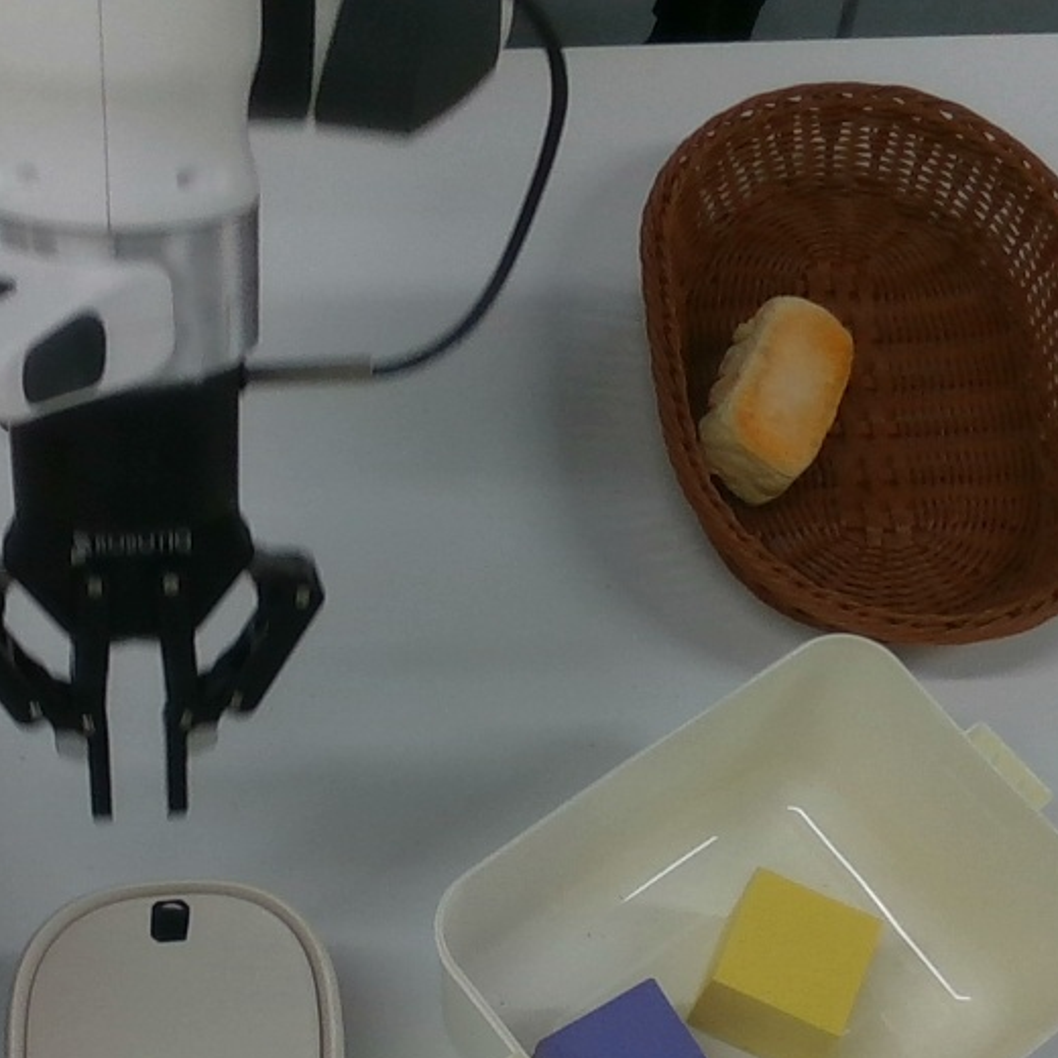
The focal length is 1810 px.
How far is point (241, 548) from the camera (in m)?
0.615
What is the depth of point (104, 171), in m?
0.513
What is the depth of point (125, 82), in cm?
50.1
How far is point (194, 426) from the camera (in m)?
0.567
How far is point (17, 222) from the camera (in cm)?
52.7
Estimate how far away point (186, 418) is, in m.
0.563
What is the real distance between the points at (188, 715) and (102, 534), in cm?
9.0
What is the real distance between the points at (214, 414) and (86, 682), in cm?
11.0
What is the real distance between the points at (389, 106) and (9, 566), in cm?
20.0
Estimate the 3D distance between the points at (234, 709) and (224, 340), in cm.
14.3
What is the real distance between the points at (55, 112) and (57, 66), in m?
0.014
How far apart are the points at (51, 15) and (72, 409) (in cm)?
11.6
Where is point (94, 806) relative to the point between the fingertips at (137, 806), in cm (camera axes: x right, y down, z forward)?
-1.3, -0.1, -1.6
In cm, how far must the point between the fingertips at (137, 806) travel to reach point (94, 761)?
3.4
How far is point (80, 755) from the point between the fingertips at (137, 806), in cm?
3.5
